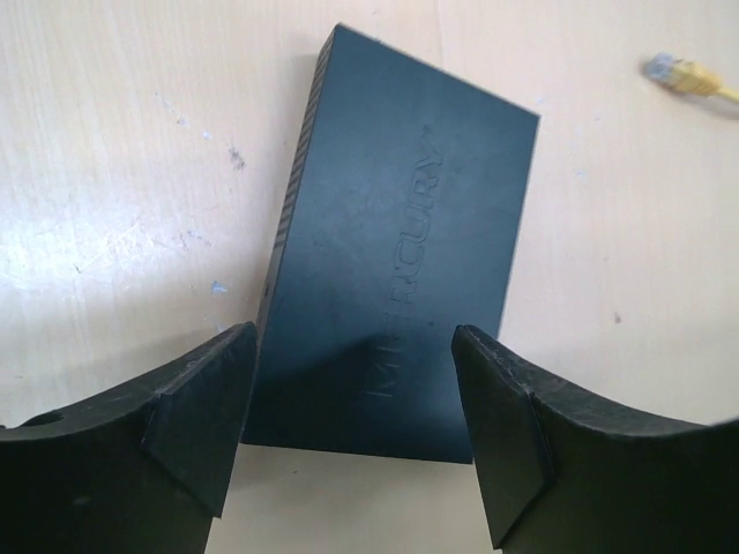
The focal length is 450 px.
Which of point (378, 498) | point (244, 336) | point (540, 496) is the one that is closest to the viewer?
point (540, 496)

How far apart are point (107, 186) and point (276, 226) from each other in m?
0.062

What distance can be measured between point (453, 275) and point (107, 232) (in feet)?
0.434

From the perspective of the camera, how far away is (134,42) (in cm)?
16.3

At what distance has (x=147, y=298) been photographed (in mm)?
167

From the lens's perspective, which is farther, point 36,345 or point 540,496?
point 36,345

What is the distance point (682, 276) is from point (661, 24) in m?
0.148

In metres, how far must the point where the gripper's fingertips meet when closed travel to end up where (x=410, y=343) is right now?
0.039

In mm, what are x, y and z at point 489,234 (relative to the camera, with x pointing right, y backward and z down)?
(50, -193, -21)

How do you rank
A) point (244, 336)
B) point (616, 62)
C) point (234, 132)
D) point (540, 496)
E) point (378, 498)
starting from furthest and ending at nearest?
point (616, 62) → point (378, 498) → point (234, 132) → point (244, 336) → point (540, 496)

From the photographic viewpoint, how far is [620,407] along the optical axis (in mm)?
79

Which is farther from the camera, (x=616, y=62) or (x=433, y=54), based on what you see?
(x=616, y=62)

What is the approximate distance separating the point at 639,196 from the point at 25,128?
289mm

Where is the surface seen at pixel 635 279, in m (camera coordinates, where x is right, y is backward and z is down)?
(0.150, -0.256, -0.002)

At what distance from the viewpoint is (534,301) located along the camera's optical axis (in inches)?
9.08

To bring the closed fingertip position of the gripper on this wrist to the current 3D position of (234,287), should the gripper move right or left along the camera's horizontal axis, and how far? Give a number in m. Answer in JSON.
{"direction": "left", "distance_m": 0.048}

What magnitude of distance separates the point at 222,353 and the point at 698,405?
29.5 cm

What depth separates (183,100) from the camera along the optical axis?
0.557 ft

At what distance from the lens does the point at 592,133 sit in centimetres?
24.2

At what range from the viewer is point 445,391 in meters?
0.187

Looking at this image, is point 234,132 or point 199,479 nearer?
point 199,479

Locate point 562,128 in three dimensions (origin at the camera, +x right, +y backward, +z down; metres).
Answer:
(0.100, -0.235, -0.081)

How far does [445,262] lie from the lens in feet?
0.610

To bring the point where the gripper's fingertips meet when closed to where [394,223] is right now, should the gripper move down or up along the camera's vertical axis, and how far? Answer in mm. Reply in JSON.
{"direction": "up", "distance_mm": 40}

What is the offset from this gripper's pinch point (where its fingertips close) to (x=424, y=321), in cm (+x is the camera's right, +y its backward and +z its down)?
(2.7, -3.4, -0.1)

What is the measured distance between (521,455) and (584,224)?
0.188 meters

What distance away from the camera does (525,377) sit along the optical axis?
0.095m
